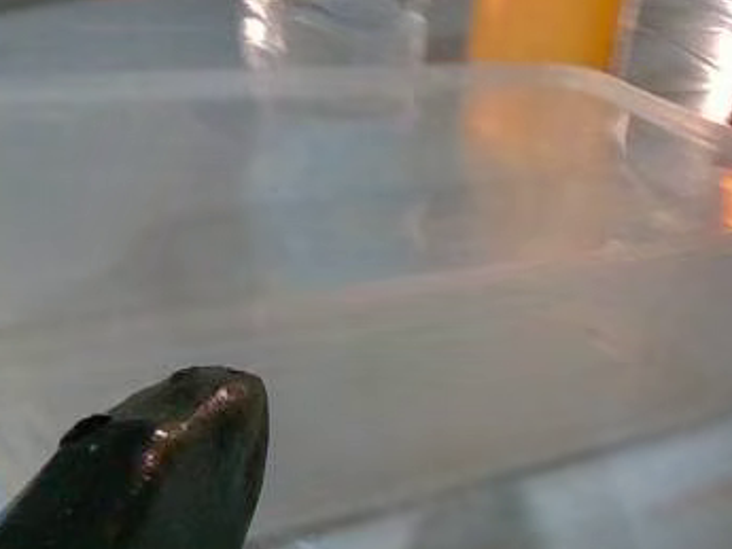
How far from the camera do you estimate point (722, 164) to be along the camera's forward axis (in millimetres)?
231

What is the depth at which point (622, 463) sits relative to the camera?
0.162 metres

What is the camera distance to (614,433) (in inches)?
6.71

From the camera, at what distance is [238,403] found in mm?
95

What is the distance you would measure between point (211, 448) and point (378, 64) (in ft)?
0.809

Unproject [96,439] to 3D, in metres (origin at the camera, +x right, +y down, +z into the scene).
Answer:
(-0.023, 0.014, 0.076)

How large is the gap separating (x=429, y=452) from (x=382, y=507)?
15 mm

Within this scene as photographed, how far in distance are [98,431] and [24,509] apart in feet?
0.035

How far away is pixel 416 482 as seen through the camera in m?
0.156

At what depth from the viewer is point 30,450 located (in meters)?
0.139

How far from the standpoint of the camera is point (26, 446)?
0.138 meters

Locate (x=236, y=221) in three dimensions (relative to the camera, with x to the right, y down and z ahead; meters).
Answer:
(-0.033, -0.013, 0.233)

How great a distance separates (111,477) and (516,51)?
23.2 centimetres

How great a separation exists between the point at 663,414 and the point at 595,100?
12.4 cm

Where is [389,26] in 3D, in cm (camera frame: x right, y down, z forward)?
(0.9, -8.5, 30.7)

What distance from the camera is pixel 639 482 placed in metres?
0.158

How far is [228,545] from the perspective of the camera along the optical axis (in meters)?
0.090

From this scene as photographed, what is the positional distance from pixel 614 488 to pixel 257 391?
0.086m
